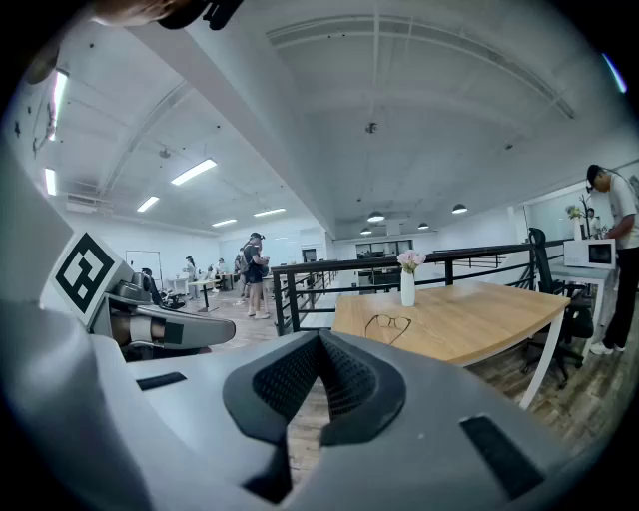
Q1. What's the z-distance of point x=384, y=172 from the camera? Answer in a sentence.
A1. It's 3.5 metres away.

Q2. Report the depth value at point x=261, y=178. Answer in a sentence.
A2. That's 3.6 metres.

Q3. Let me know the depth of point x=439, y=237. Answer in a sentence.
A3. The camera is 5.2 metres from point x=439, y=237.

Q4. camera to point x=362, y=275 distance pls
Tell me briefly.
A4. 6.8 metres from the camera.

